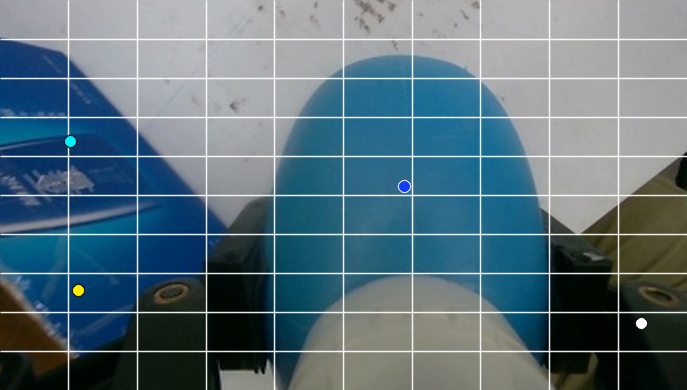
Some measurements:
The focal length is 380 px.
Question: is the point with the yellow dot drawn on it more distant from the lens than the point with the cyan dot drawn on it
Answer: No

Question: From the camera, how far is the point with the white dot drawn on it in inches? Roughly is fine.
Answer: The camera is 2 inches from the point with the white dot drawn on it.

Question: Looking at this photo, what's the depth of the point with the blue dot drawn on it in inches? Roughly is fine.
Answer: The point with the blue dot drawn on it sits about 3 inches away.

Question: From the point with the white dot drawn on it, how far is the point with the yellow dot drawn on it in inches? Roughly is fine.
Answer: Just about 8 inches.

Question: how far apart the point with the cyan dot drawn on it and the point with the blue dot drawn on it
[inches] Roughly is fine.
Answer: Roughly 10 inches.

